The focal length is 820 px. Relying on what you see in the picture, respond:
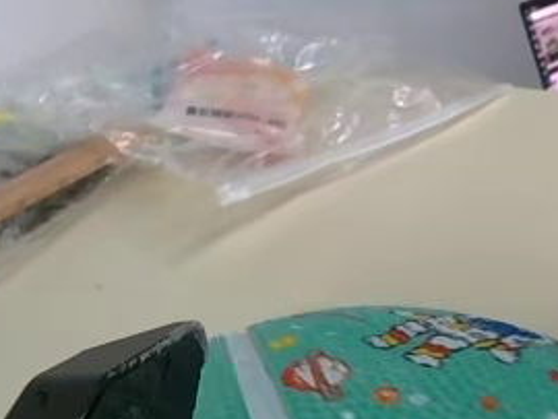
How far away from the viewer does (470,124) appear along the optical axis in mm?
625

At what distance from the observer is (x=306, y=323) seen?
0.145m

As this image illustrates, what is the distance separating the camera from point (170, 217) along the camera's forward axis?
0.548 metres

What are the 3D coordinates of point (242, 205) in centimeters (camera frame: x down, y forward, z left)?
(-0.2, 54.7, 2.3)

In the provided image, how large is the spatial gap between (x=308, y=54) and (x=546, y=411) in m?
0.644

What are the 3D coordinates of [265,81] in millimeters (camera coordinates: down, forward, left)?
(-105, 691, 10)

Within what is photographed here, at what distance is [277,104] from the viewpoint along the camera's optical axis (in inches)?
25.80

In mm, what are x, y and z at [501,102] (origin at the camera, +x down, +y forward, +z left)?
(-90, 664, -184)

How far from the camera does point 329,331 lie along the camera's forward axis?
0.498 ft

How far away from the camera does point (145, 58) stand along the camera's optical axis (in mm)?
762

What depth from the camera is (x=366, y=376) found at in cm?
13.6

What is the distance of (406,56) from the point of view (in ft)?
2.417

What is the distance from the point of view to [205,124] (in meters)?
0.622
